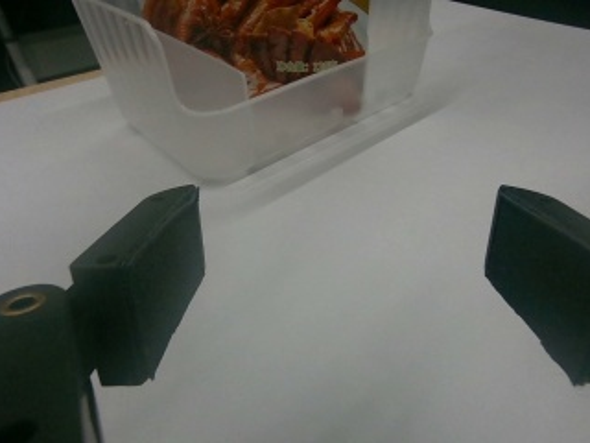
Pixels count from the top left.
The additional distance from the camera to the bin at <235, 111>, beyond the spot at pixel <531, 379>, is 76mm.
Given the spot at pixel <15, 61> and the spot at pixel <59, 227>, the farther one from the lens is the spot at pixel <15, 61>.
As the crow flies, the bin at <235, 111> to the spot at pixel <531, 379> is 189mm.
Of the spot at pixel <236, 233> and the spot at pixel <150, 157>, the more distant from the viewpoint is the spot at pixel <150, 157>.
The z-distance from the camera to the spot at pixel <528, 157> is 272mm.
The estimated distance from the spot at pixel <150, 157> to the spot at pixel <528, 157> is 264mm.
Measured from the camera, the spot at pixel <342, 381> is 151mm away.
